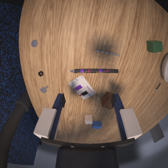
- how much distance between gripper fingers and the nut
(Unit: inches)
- Around 7.1 in, I'd say.
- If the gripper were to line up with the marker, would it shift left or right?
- Right, as far as I can tell.
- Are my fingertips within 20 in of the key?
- Yes.
